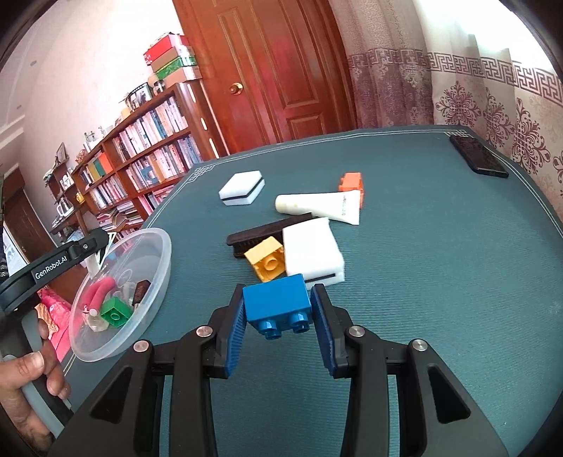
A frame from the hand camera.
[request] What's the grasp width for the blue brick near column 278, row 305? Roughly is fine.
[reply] About 3 centimetres across.
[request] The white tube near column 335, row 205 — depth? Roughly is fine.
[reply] Its depth is about 23 centimetres.
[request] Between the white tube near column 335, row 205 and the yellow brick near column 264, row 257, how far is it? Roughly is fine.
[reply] I get 10 centimetres.
